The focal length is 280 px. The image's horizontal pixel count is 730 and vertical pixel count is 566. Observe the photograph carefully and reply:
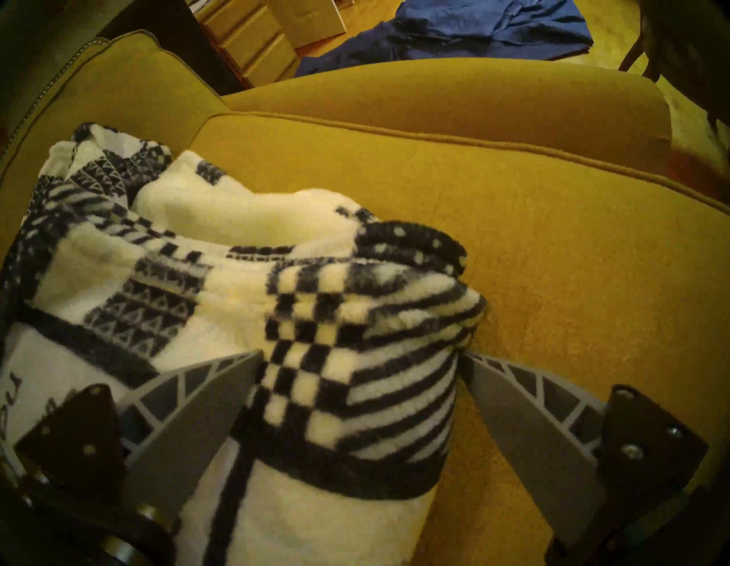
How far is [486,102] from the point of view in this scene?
0.271 metres

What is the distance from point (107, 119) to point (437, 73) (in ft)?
1.362

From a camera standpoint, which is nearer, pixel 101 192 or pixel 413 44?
pixel 101 192

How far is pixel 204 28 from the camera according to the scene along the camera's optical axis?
1.129 metres

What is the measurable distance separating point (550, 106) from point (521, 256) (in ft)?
0.695

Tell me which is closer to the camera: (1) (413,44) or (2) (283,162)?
(2) (283,162)

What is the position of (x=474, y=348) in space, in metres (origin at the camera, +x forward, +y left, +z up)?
(0.136, -0.058, -0.034)

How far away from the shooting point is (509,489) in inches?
4.17

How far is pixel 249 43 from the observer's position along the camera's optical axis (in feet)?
4.509

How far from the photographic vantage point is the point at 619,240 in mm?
138

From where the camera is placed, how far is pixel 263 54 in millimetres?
1472

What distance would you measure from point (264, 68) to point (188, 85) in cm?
154.5

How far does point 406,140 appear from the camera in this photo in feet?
0.754

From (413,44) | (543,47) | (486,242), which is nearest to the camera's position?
(486,242)

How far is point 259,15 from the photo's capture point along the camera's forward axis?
1333 mm

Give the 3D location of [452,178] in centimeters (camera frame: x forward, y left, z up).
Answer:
(19.2, -6.6, 7.2)

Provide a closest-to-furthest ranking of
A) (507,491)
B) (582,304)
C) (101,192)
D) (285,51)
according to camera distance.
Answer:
(507,491) < (582,304) < (101,192) < (285,51)

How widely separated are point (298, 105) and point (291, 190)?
26.1 cm

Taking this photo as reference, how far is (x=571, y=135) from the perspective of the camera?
23.8 centimetres

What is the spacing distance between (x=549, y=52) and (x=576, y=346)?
168.7cm

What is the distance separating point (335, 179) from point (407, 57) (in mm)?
1484

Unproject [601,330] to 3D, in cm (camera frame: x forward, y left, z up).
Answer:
(12.1, -12.1, -2.5)
